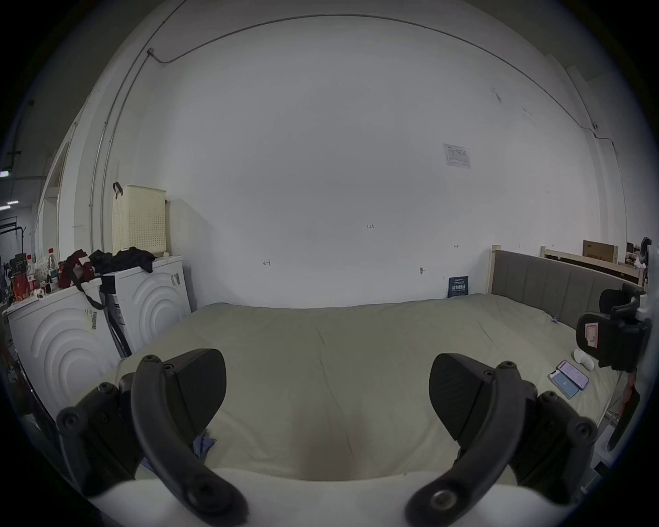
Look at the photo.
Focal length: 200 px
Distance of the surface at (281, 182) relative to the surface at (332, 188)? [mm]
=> 311 mm
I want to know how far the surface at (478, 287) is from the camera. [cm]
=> 116.8 cm
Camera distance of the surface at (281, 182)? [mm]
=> 1092 mm
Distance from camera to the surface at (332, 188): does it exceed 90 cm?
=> Yes
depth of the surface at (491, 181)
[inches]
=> 41.0 in
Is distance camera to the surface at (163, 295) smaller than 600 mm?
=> No
